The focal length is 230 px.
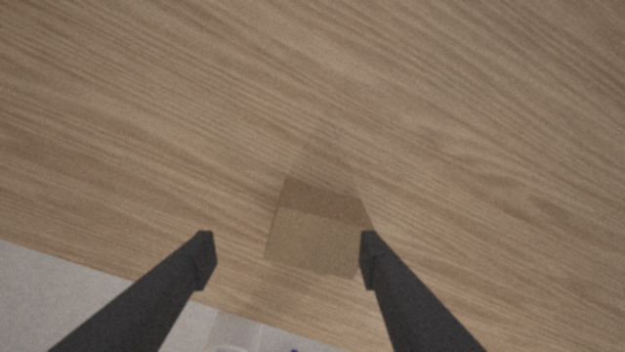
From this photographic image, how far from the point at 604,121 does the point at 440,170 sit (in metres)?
0.189

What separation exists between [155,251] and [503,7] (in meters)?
0.489

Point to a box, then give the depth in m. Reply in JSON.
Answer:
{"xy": [316, 230], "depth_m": 0.229}

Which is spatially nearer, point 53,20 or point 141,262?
point 53,20

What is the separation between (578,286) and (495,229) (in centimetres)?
19.3

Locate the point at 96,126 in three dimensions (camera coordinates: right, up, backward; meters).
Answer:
(-0.238, 0.054, -0.258)

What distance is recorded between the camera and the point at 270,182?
0.941 ft

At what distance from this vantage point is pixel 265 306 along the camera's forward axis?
1.181 feet

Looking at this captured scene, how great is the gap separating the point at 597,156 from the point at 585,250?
148 mm

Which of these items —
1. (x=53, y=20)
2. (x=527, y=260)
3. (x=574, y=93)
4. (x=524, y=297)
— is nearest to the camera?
(x=53, y=20)

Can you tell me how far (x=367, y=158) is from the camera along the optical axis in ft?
0.916

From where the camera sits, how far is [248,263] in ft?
1.083

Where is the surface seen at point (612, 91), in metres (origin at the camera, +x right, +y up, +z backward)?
(0.331, 0.093, -0.258)

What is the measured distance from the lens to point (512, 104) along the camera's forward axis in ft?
0.855

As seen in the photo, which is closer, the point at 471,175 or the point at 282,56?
the point at 282,56

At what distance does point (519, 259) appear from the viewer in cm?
34.0

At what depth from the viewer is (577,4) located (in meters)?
0.228

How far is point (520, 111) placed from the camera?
26.4 centimetres
